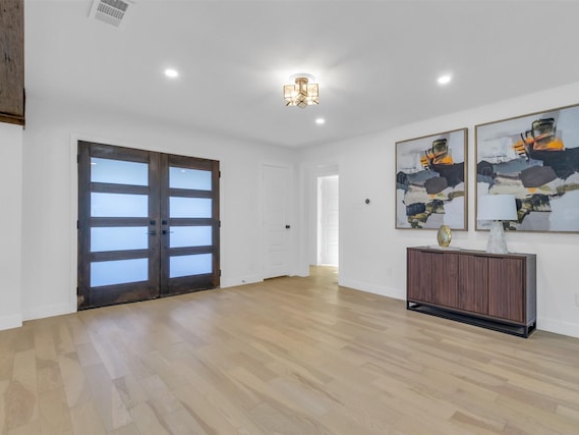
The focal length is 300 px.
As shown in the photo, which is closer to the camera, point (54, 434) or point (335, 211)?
point (54, 434)

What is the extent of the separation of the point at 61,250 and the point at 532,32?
518 cm

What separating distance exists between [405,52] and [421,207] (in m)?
2.31

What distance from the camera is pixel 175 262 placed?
184 inches

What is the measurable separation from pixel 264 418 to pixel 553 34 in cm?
337

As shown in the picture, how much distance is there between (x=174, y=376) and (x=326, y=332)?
1520 millimetres

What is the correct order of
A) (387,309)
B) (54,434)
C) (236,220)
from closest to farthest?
(54,434) → (387,309) → (236,220)

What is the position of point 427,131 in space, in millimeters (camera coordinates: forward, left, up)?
(4234, -1939, 1197)

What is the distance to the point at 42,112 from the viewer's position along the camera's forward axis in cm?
362

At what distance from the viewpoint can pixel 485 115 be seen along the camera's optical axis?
3663 millimetres

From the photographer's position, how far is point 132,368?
2.36m

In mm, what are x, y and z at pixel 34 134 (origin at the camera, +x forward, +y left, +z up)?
(3587, 3040, 980)

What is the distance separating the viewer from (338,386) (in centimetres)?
211

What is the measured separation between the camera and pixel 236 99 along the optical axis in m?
3.55

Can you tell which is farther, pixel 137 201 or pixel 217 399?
pixel 137 201

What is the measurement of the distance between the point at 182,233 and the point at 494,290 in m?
4.19

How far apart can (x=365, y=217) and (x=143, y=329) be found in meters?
3.54

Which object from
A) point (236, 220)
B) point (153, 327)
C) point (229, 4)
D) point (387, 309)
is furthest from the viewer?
point (236, 220)

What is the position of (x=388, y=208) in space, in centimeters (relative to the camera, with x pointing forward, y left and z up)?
(469, -153, 14)

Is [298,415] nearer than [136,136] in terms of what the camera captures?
Yes

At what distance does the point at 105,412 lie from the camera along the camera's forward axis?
1.83m

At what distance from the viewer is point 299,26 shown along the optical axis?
219cm

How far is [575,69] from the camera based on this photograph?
282 centimetres
